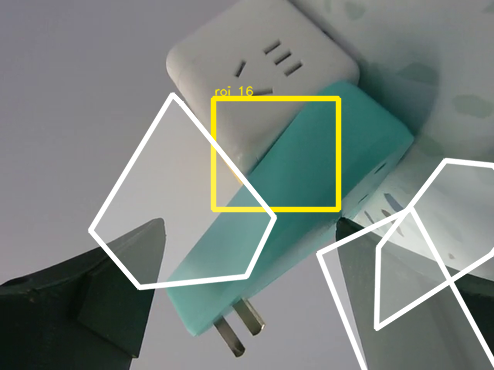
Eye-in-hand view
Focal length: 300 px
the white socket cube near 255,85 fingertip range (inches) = 2.8
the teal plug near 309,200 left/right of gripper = right
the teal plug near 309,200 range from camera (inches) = 4.0
